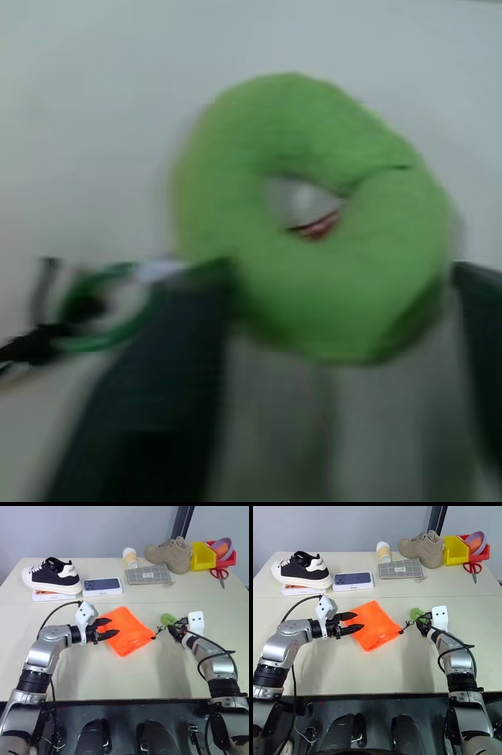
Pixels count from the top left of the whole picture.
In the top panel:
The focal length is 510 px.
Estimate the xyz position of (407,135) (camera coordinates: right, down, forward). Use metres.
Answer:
(0.040, -0.030, 0.128)

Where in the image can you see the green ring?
[377,274]

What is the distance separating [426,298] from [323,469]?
0.038m

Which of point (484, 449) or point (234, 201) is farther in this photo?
point (234, 201)

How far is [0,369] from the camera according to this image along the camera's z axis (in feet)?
0.357

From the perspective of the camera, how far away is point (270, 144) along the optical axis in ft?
0.376

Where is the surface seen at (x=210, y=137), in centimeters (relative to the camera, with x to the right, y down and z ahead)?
(-0.8, -2.5, 11.2)

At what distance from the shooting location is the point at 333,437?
0.325ft

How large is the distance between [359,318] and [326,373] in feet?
0.061

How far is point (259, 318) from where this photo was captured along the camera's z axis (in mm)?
99

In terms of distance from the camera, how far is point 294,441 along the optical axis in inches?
3.91

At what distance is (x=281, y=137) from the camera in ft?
0.378

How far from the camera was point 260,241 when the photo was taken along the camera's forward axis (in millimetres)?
101

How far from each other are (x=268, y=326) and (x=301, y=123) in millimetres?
47

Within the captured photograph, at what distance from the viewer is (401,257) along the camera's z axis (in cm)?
9.5

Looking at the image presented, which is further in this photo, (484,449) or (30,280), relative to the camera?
(30,280)

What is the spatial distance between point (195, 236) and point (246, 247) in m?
0.011
